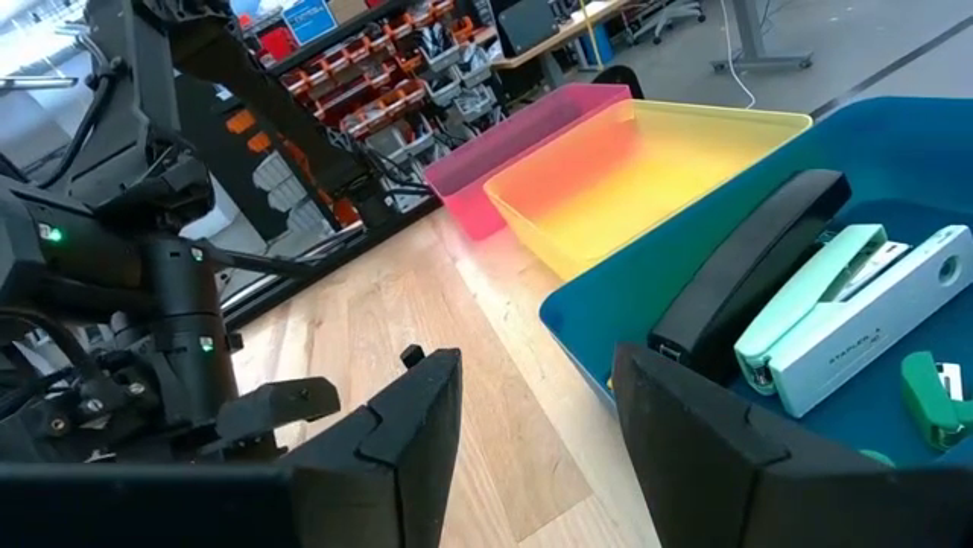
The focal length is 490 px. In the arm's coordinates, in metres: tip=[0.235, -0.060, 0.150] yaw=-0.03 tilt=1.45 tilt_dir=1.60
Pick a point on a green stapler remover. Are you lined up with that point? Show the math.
Green stapler remover: at (929, 391)
Where the gripper would land if it went straight down: below the image
Offset right in the image ~ 0.120 m
Offset up in the image ~ 0.066 m
Image right, in the arm's axes = (cos(yaw), sin(yaw)) = (cos(-0.03), sin(-0.03)) = (1.000, -0.030)
Image up, in the arm's axes = (-sin(yaw), cos(yaw)) = (0.030, 1.000)
Move = offset right * image right + offset up * image up = 0.120 * (1.000, -0.030) + 0.066 * (0.030, 1.000) = (0.122, 0.062) m
Target = tip + move = (0.235, -0.060) + (0.122, 0.062) = (0.357, 0.002) m
Distance to move = sqrt(0.122**2 + 0.062**2) = 0.137 m
Lined up (within 0.02 m)? 0.137 >= 0.02, so no
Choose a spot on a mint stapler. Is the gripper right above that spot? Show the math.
Mint stapler: at (844, 305)
Where the gripper would land if it went straight down: below the image
Offset right in the image ~ 0.118 m
Offset up in the image ~ 0.114 m
Image right, in the arm's axes = (cos(yaw), sin(yaw)) = (cos(-0.03), sin(-0.03)) = (1.000, -0.030)
Image up, in the arm's axes = (-sin(yaw), cos(yaw)) = (0.030, 1.000)
Move = offset right * image right + offset up * image up = 0.118 * (1.000, -0.030) + 0.114 * (0.030, 1.000) = (0.121, 0.110) m
Target = tip + move = (0.235, -0.060) + (0.121, 0.110) = (0.356, 0.050) m
Distance to move = sqrt(0.121**2 + 0.110**2) = 0.164 m
Lined up (within 0.02 m)? 0.164 >= 0.02, so no
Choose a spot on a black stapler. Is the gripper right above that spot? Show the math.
Black stapler: at (747, 274)
Where the gripper would land if it went straight down: below the image
Offset right in the image ~ 0.089 m
Offset up in the image ~ 0.144 m
Image right, in the arm's axes = (cos(yaw), sin(yaw)) = (cos(-0.03), sin(-0.03)) = (1.000, -0.030)
Image up, in the arm's axes = (-sin(yaw), cos(yaw)) = (0.030, 1.000)
Move = offset right * image right + offset up * image up = 0.089 * (1.000, -0.030) + 0.144 * (0.030, 1.000) = (0.093, 0.141) m
Target = tip + move = (0.235, -0.060) + (0.093, 0.141) = (0.328, 0.081) m
Distance to move = sqrt(0.093**2 + 0.141**2) = 0.169 m
Lined up (within 0.02 m)? 0.169 >= 0.02, so no
